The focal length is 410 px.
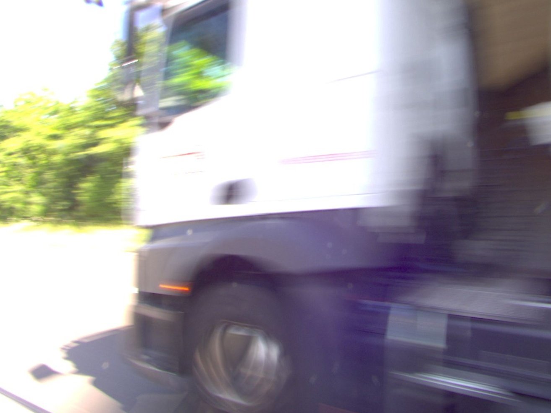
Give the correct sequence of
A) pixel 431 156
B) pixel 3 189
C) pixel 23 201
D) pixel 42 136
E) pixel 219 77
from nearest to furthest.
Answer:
pixel 431 156, pixel 219 77, pixel 42 136, pixel 23 201, pixel 3 189

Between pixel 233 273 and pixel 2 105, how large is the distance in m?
39.2

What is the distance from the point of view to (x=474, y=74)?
1.76 m

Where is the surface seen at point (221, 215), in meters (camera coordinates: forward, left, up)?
(2.78, 0.35, -0.06)

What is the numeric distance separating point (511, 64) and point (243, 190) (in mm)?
1599

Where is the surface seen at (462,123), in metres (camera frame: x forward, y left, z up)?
(1.80, -0.85, 0.36)

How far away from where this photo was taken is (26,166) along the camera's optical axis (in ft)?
105

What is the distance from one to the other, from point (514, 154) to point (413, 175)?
443 mm

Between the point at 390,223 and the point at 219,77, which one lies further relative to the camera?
the point at 219,77

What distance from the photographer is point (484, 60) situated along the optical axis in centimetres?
173

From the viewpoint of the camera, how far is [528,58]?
180 centimetres

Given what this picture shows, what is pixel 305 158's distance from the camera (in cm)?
229

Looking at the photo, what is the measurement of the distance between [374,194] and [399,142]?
0.27 meters

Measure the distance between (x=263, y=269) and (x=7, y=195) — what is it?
3309 centimetres

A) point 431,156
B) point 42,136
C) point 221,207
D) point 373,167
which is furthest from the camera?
point 42,136

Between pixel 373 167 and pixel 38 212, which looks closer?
pixel 373 167

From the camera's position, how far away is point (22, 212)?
2959 cm

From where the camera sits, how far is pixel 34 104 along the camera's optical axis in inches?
1347

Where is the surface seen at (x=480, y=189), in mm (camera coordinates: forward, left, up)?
(1761, -915, 73)

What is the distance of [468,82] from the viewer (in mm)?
1773

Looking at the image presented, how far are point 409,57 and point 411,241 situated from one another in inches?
33.4

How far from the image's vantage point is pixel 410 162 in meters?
1.94

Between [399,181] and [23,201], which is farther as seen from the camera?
[23,201]
